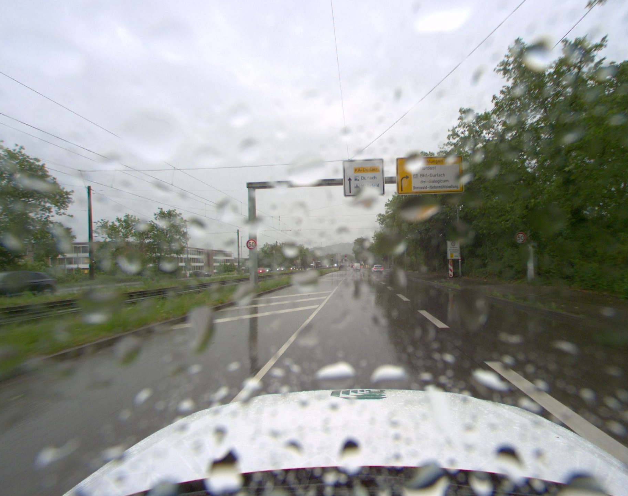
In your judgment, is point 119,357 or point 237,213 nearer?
point 119,357

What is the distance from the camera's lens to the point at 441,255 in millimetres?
35210

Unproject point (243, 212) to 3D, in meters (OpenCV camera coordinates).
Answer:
(-3.79, -1.94, 19.42)

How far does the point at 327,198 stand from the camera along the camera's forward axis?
18.7 metres

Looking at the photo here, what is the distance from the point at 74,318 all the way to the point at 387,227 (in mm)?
14141

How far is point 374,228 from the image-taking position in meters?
18.5

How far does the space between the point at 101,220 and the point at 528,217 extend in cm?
4920

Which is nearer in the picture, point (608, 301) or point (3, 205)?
point (608, 301)

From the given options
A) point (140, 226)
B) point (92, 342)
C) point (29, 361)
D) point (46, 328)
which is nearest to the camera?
point (29, 361)

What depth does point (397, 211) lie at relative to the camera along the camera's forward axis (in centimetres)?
1835

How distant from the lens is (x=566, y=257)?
47.9 ft

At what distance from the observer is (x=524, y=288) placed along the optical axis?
15.0 m

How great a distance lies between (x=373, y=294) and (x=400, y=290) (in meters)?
1.52

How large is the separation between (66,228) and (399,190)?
111 feet

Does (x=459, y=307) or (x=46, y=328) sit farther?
(x=459, y=307)

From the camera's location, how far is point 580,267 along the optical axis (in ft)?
43.6

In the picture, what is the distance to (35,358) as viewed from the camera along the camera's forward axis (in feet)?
18.5

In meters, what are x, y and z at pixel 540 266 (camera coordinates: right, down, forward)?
(12.47, 1.00, 16.96)

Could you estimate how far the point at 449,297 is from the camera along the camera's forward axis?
27.0 m

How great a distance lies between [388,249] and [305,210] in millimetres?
5090

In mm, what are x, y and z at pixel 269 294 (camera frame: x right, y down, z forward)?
(-2239, 2452, 18264)

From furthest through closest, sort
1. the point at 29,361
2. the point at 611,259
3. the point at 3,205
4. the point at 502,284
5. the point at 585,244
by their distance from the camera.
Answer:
the point at 3,205
the point at 502,284
the point at 585,244
the point at 611,259
the point at 29,361

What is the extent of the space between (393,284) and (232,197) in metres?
10.1
